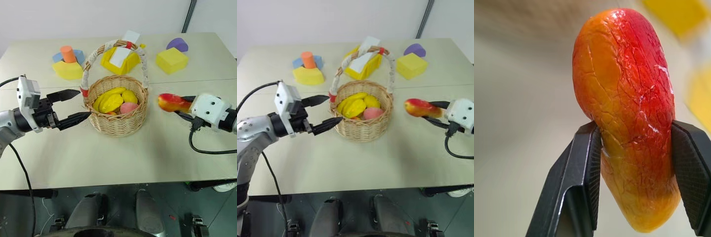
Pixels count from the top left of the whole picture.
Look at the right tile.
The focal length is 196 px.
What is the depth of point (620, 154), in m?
0.081
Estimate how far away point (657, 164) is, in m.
0.081
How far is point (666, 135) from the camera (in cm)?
8.2
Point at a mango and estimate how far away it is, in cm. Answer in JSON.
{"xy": [625, 113], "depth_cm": 7.7}
